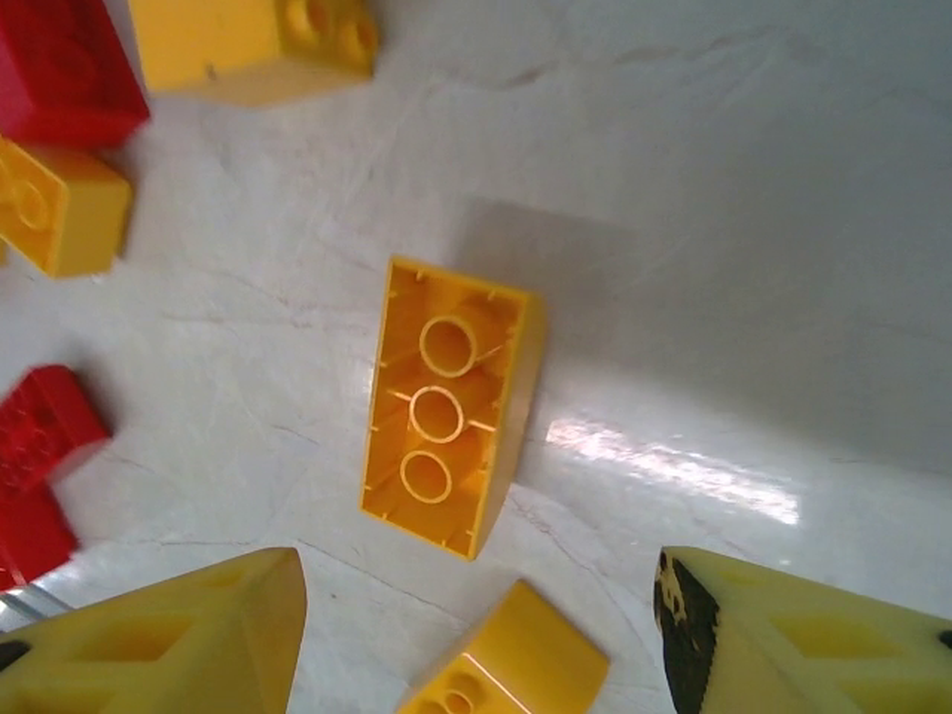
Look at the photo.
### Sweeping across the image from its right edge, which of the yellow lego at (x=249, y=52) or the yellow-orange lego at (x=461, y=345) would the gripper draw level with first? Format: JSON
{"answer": "the yellow-orange lego"}

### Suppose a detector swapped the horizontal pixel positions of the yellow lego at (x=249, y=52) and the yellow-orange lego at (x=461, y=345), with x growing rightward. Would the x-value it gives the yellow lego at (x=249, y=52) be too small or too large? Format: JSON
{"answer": "too large"}

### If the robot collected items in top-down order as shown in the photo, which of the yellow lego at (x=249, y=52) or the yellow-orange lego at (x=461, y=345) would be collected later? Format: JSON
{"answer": "the yellow-orange lego"}

